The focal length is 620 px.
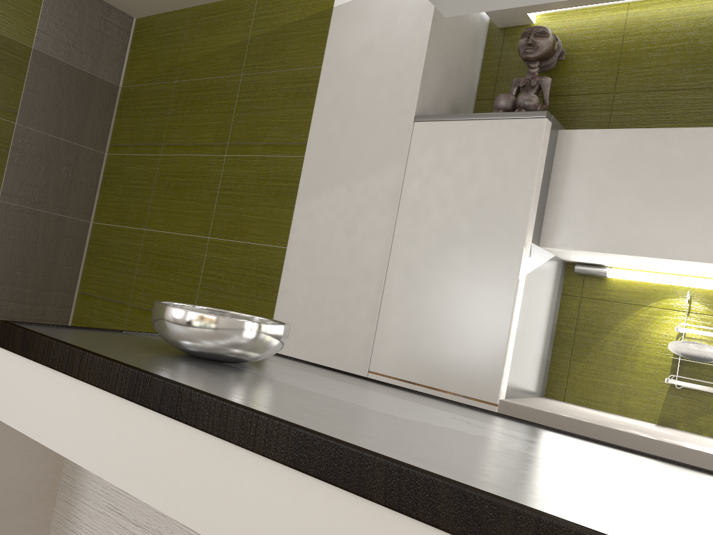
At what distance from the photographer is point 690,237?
1929 millimetres

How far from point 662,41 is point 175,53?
2.44 meters

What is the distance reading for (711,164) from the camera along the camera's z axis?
1.93m

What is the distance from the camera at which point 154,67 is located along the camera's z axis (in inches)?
139

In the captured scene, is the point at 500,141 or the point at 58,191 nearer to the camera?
the point at 500,141

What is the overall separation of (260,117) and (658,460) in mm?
2339

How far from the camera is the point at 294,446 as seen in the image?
0.82m

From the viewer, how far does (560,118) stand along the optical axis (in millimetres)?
2583

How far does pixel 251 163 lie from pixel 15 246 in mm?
1433

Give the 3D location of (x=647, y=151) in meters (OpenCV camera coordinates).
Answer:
(0.96, -0.38, 2.04)

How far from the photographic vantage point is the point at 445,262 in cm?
226

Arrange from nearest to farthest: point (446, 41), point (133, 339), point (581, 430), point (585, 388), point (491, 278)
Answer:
1. point (133, 339)
2. point (581, 430)
3. point (491, 278)
4. point (585, 388)
5. point (446, 41)

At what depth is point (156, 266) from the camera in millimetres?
3228

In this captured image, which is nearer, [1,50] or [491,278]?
[491,278]

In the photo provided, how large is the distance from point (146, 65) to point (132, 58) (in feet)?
0.55

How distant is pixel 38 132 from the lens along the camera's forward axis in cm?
334

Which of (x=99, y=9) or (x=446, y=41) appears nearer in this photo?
(x=446, y=41)

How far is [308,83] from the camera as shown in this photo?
2799mm

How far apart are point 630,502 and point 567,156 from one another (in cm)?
164

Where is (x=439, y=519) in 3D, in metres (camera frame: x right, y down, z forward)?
(0.09, 0.28, 0.69)

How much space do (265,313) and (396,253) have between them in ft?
2.30

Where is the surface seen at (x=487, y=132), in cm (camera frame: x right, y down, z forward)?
(48, -49, 225)

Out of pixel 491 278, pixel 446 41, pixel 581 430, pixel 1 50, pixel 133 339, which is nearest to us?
pixel 133 339
